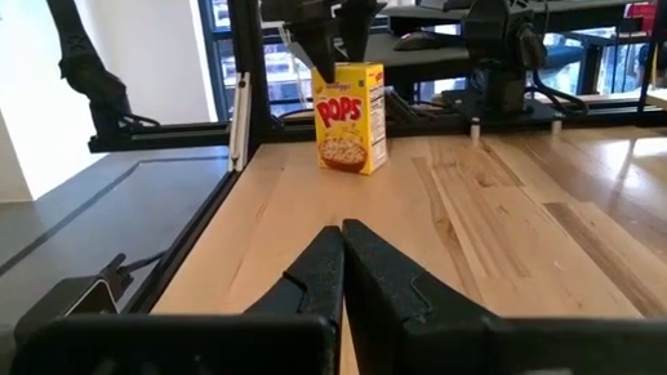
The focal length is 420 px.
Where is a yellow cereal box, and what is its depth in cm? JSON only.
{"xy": [348, 101], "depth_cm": 47.5}
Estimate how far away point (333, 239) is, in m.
0.090
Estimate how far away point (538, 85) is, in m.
0.601
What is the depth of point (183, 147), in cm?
65.6
